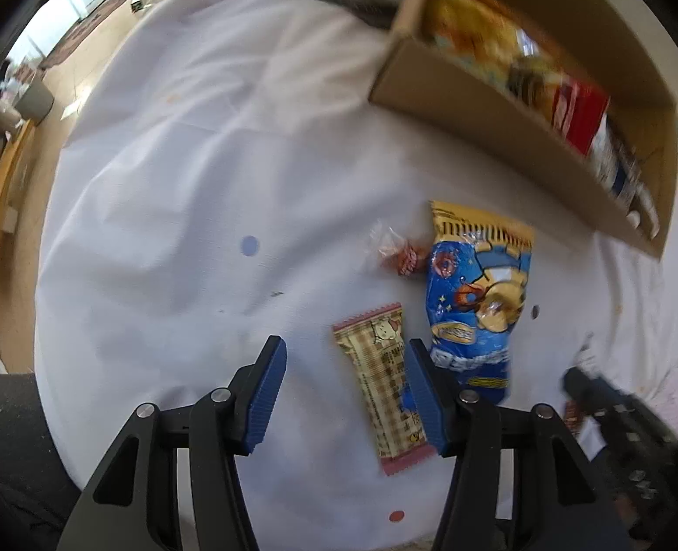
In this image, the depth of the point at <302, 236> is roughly 13 cm.
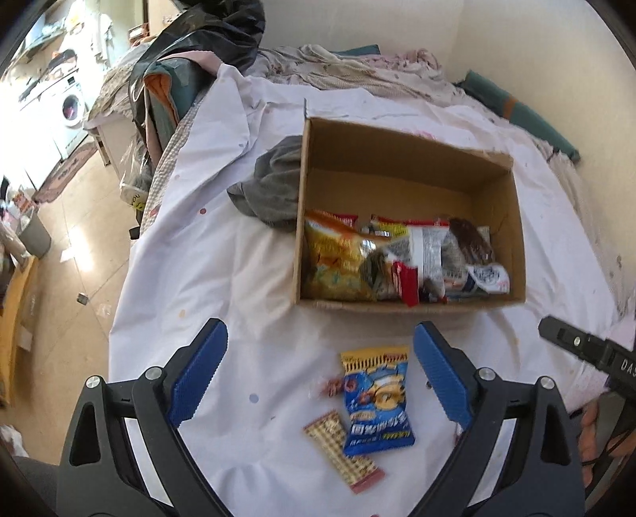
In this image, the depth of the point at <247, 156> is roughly 43 cm.
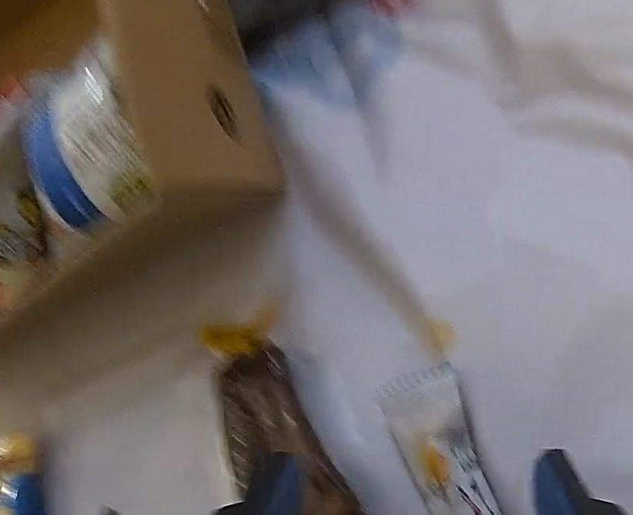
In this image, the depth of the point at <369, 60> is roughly 20 cm.
